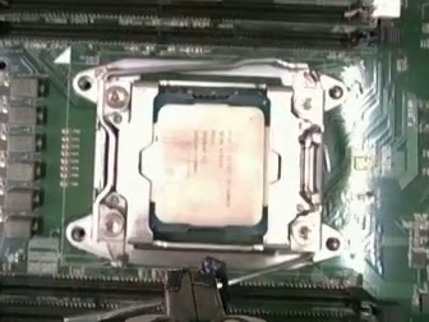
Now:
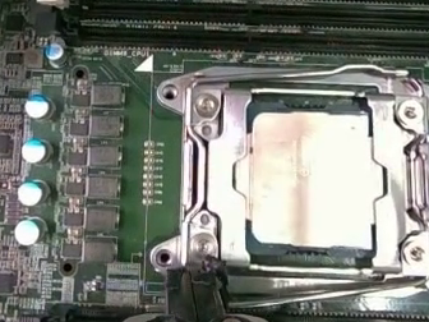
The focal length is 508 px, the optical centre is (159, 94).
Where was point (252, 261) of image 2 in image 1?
[155, 238]
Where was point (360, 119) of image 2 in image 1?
[259, 110]
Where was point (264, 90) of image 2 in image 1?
[172, 82]
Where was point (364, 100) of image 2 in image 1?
[265, 92]
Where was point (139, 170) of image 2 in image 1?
[57, 155]
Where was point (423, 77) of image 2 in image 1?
[324, 68]
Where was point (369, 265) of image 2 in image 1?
[261, 241]
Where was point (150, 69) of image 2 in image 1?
[67, 61]
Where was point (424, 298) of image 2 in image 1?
[311, 269]
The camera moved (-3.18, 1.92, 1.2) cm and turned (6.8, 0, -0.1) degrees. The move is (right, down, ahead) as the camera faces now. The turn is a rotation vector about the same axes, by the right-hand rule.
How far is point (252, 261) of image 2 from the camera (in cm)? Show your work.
Match in image 1: (155, 238)
Lens distortion: small
Without the rotation = (155, 238) rotated by (-6.8, 0, 0.1) degrees = (155, 306)
Shift in x = 155 - 252 = -97 px
Pixels from centre = 155 - 159 = -4 px
Depth = (focal length * move right - pixels from centre * move ahead) / shift = (508 * (-3.18) - (-4) * 1.2) / (-97) = (-1615.44 - (-4.8)) / (-97) = -1610.64 / (-97) = 16.6 cm
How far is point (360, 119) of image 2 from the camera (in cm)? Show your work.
Match in image 1: (259, 110)
Lens distortion: small
Without the rotation = (259, 110) rotated by (-6.8, 0, 0.1) degrees = (260, 171)
Shift in x = 260 - 360 = -100 px
Pixels from centre = 260 - 159 = 101 px
Depth = (focal length * move right - pixels from centre * move ahead) / shift = (508 * (-3.18) - 101 * 1.2) / (-100) = (-1615.44 - 121.2) / (-100) = -1736.64 / (-100) = 17.4 cm
